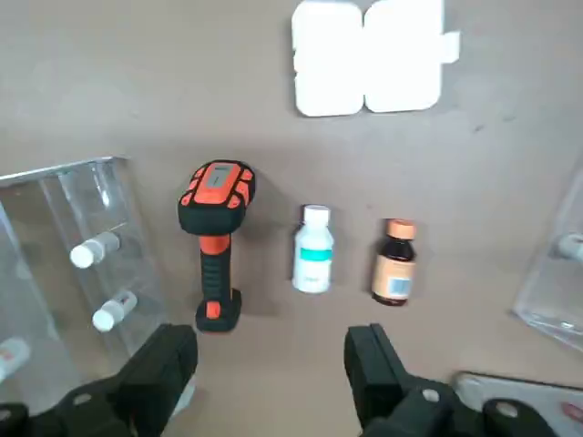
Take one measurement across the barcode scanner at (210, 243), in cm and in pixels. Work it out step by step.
Actual size ≈ 19.7 cm
Edges: (200, 329), (221, 160)
Size in the image = √((221 - 200)² + (329 - 160)²) = 170 px
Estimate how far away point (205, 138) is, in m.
0.423
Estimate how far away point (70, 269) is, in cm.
48.1
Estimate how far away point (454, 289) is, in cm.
45.3
